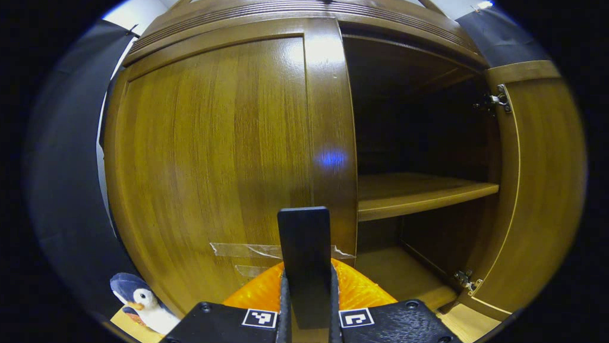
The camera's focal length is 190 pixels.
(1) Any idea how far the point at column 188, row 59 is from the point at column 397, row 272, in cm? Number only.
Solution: 57
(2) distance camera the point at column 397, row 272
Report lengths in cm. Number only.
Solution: 36
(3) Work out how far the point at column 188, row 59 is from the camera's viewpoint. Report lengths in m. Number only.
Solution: 0.12
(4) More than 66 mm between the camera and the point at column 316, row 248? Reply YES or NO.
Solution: YES
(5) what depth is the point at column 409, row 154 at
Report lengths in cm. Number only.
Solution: 42
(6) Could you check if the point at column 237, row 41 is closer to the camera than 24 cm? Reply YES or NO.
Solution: YES
